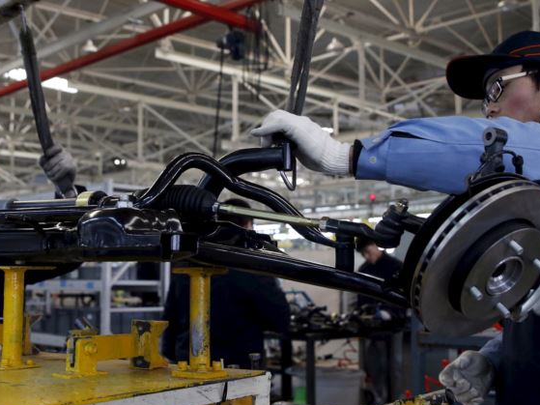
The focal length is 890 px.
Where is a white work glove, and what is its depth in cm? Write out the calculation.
Location: (307, 142)
Endpoints: (266, 118), (349, 167)
Size in pixels = sqrt((349 - 266)**2 + (167 - 118)**2) = 96 px
Actual size ~ 17.9 cm
Distance = focal length * actual size / size in pixels = 890 * 17.9 / 96 = 165.9 cm
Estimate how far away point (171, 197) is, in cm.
169.7
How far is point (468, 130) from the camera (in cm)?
156.7
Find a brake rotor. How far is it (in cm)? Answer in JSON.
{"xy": [484, 256], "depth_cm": 146.0}
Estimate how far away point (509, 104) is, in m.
1.974
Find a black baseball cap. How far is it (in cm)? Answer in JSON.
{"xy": [514, 55], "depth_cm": 194.4}
